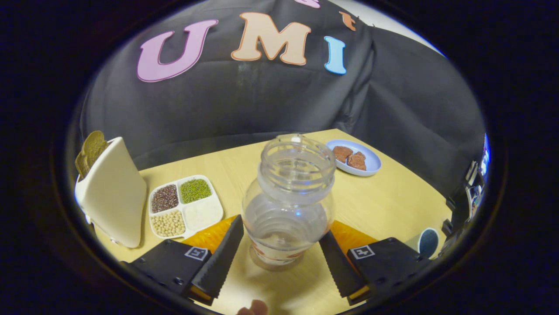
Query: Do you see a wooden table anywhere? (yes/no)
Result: Yes
